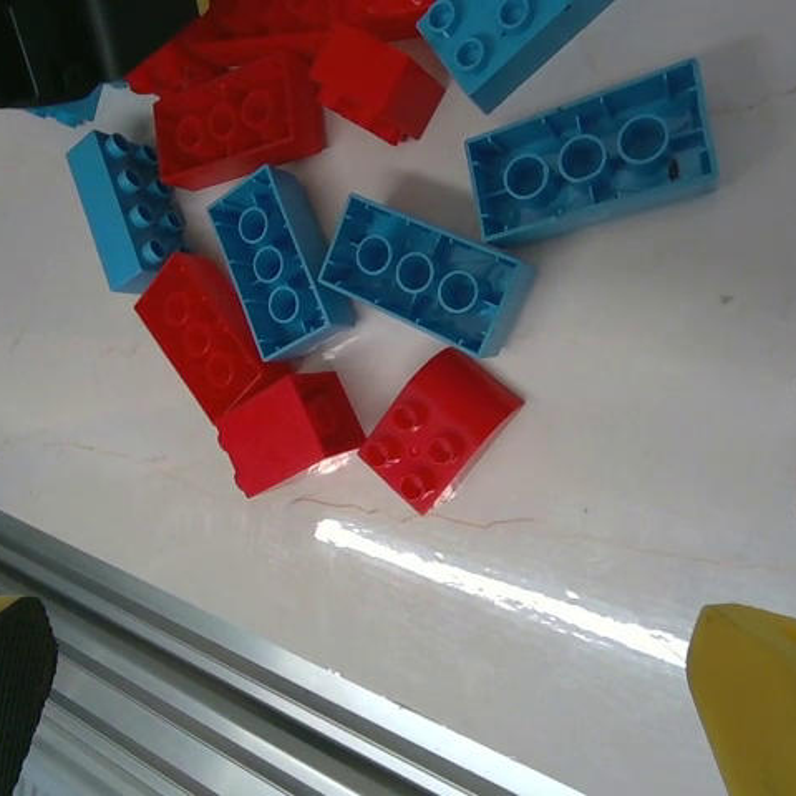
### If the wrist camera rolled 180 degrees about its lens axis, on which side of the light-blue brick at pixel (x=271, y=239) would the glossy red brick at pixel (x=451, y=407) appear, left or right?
left

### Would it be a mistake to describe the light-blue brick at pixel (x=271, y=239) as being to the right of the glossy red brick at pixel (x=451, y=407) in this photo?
yes

